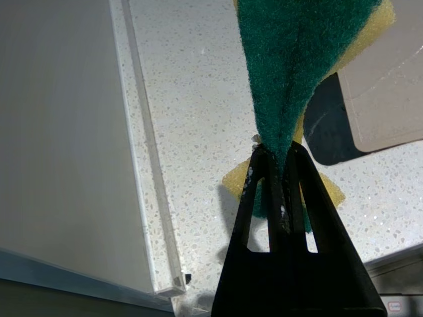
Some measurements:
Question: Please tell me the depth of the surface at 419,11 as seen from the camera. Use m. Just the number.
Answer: 0.325

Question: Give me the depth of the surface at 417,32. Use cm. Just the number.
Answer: 32.4

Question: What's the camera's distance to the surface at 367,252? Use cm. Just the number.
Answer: 27.5

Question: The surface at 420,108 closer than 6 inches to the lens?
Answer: No.

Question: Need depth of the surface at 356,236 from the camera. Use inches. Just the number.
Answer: 11.1

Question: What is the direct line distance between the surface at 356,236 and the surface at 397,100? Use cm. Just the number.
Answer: 15.3

